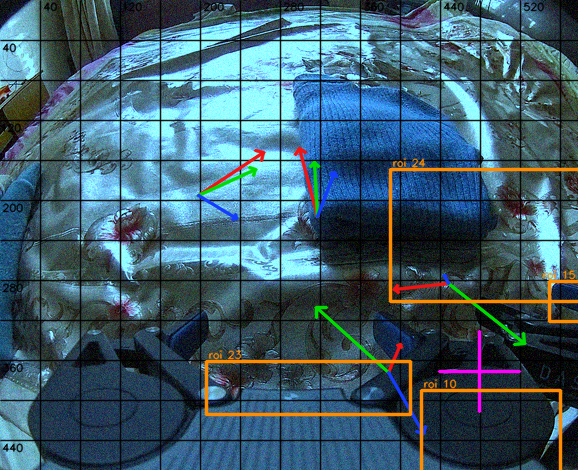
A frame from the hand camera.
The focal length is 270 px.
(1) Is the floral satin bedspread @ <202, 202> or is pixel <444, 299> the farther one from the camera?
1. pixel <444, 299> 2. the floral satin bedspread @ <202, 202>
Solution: 2
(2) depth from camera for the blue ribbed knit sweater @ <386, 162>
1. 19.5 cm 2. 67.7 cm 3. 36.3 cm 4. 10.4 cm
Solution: 1
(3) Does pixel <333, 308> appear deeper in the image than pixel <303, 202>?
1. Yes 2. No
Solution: 2
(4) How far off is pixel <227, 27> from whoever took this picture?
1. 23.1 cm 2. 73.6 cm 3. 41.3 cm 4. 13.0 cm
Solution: 2
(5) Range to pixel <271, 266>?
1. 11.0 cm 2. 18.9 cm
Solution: 2
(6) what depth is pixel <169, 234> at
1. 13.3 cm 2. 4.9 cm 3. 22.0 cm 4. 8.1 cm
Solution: 3
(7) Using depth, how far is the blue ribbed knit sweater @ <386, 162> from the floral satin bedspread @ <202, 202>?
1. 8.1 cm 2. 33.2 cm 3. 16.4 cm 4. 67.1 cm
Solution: 3
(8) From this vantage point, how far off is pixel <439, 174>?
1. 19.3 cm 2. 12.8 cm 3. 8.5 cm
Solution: 1
